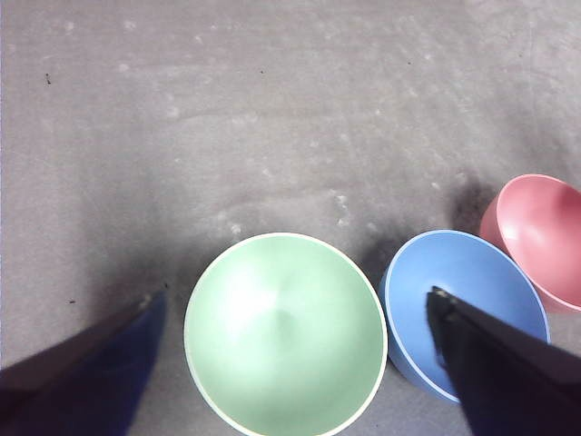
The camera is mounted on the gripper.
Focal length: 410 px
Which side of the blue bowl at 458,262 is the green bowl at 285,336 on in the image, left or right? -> left
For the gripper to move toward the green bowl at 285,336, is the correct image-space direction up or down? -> down
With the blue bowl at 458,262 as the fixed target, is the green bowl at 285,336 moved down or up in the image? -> up
